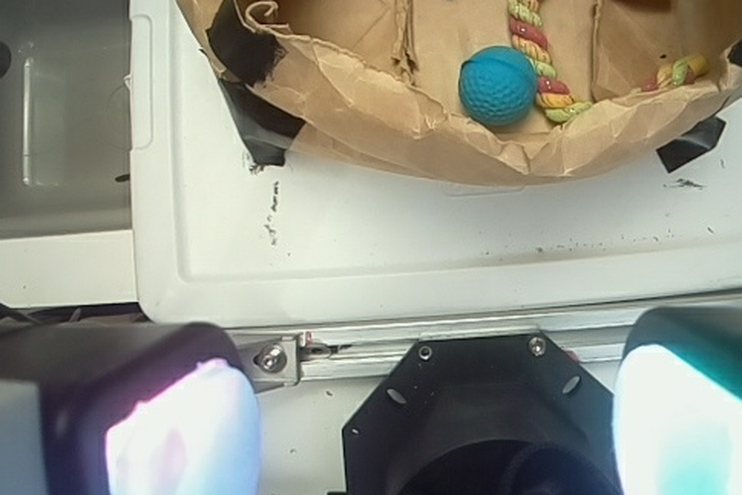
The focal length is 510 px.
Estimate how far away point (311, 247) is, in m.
0.287
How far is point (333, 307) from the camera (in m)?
0.283
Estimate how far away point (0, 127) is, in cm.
34.1
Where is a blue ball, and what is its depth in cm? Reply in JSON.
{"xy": [497, 80], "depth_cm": 25.3}
